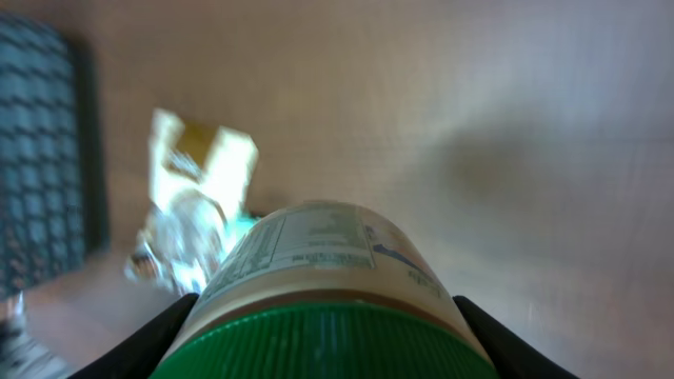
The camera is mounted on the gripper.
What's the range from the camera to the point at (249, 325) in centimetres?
Approximately 6.0 cm
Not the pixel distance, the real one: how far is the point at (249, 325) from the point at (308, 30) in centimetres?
Approximately 31.8 cm
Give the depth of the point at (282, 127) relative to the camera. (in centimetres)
Approximately 35.5 cm
